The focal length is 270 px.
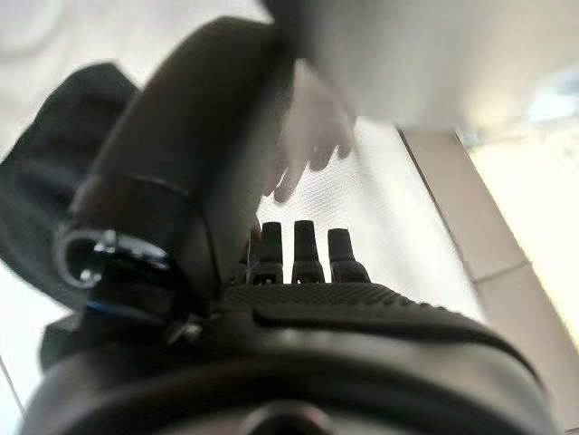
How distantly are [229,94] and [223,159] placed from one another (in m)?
0.02

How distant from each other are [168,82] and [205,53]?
14mm

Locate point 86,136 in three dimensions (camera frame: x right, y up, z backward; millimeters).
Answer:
(-186, 81, -284)

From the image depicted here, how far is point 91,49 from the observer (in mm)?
315

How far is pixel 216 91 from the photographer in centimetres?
6.6

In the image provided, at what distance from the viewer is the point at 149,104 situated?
62mm

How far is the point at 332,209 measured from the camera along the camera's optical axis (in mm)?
309

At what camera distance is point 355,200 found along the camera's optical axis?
32.0 centimetres

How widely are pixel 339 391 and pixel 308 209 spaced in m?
0.26

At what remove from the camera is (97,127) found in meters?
0.29

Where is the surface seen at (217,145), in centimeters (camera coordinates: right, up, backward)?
(-1.1, 1.6, -6.1)

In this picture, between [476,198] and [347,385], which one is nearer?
[347,385]

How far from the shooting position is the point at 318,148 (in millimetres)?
304

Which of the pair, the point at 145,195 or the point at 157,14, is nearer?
the point at 145,195

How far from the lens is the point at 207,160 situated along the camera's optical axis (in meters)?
0.06

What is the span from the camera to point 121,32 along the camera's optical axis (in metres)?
0.32

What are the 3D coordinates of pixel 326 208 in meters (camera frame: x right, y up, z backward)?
(0.067, 0.007, -0.307)

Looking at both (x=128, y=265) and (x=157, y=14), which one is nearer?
(x=128, y=265)

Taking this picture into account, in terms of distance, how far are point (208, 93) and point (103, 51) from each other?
1.135 feet

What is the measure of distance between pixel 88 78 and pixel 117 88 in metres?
0.04
